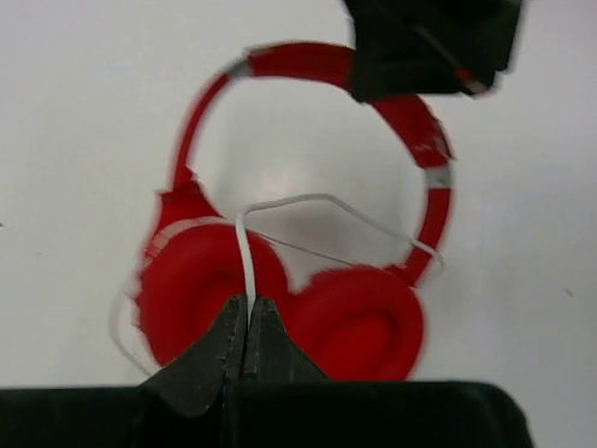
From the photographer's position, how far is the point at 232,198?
375 mm

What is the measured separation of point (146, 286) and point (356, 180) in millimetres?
221

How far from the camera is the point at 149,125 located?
0.39 meters

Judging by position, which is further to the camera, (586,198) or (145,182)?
(586,198)

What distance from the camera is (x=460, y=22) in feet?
0.61

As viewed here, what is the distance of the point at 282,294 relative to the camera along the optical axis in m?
0.24

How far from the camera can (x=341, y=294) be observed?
241mm

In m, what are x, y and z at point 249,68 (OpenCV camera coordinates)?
(-0.025, -0.080, 0.247)

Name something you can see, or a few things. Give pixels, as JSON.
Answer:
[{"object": "thin white cable", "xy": [244, 249]}]

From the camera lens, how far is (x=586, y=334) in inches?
14.62

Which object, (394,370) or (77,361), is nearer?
(394,370)

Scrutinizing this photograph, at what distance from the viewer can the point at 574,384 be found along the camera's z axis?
1.172ft

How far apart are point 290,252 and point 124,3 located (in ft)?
0.90

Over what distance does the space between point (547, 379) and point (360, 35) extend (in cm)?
28.9

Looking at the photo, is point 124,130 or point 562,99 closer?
point 124,130

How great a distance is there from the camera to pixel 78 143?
37.6 cm

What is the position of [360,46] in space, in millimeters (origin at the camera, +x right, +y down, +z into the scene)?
(31, -88, 241)

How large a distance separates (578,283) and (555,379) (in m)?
0.08
